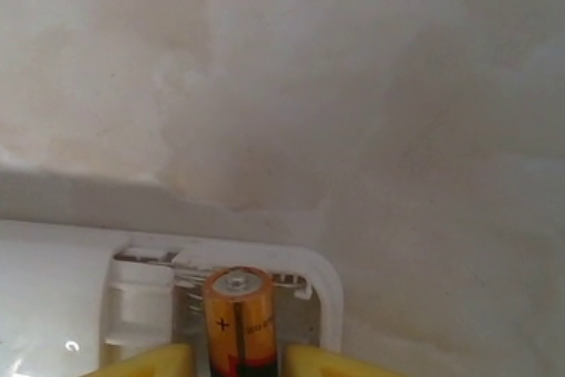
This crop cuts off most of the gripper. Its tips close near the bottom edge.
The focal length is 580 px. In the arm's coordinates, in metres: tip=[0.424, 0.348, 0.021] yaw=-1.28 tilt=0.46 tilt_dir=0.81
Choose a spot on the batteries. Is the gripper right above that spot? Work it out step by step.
Batteries: at (242, 361)
Spot straight below the gripper: (244, 372)
Gap right in the image ≈ 0.003 m
Gap up in the image ≈ 0.007 m
Image right, in the arm's axes = (cos(yaw), sin(yaw)) = (cos(-1.28), sin(-1.28)) = (0.287, -0.958)
Image up, in the arm's axes = (-sin(yaw), cos(yaw)) = (0.958, 0.287)
Move = gap right × image right + gap up × image up = 0.003 × (0.287, -0.958) + 0.007 × (0.958, 0.287) = (0.008, -0.001) m
New position = tip + move = (0.424, 0.348) + (0.008, -0.001) = (0.432, 0.347) m
Length of the move = √(0.008² + (-0.001)²) = 0.008 m
Lined up (within 0.02 m)? 0.008 < 0.02, so yes
